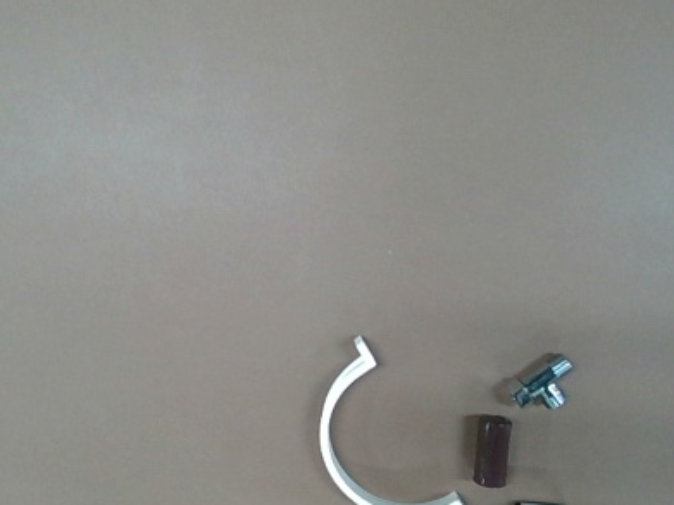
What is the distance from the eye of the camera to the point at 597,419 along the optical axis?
0.622 metres

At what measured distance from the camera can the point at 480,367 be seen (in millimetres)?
623

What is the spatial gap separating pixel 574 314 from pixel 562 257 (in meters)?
0.053

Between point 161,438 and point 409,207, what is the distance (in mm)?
326

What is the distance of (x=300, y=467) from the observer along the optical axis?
63.2cm

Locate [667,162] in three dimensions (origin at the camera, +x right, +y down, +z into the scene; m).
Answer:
(0.288, -0.077, 0.610)

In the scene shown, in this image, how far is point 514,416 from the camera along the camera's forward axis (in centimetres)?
62.4

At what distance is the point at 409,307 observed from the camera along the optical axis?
0.622m

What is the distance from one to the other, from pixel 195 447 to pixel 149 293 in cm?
15.7

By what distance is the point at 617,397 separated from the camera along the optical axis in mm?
620

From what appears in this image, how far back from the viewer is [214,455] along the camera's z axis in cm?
63.4

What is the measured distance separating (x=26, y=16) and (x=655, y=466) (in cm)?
71.8

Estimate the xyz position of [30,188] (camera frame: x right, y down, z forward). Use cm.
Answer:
(-29.5, -6.1, 62.7)

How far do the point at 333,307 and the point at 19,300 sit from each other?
30.8cm

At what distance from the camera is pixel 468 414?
0.625 metres

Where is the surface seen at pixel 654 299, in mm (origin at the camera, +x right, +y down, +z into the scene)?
(283, 43, 615)

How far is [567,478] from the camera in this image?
62.5cm

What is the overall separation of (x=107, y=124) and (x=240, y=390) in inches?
11.02
